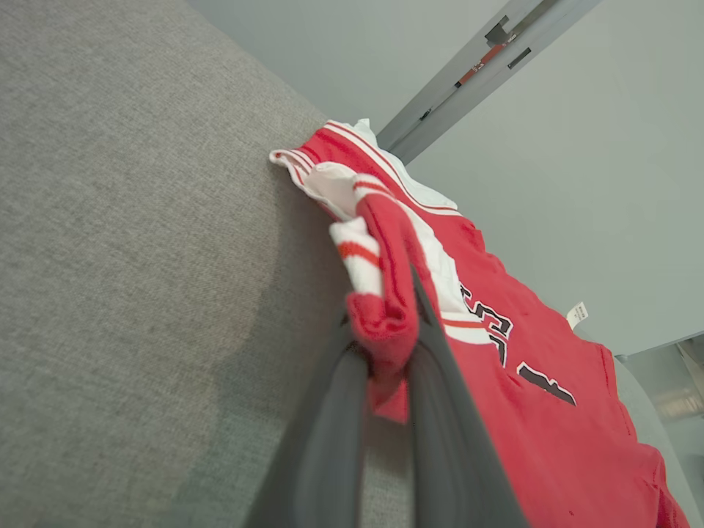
The spot at pixel (217, 269) is it farther from camera than the spot at pixel (620, 378)? Return a boolean.
false
The spot at pixel (90, 206) is it farther from camera than the spot at pixel (88, 457)? Return a boolean.
true
The spot at pixel (460, 115) is it farther from camera than the spot at pixel (223, 330)? Return a boolean.
true
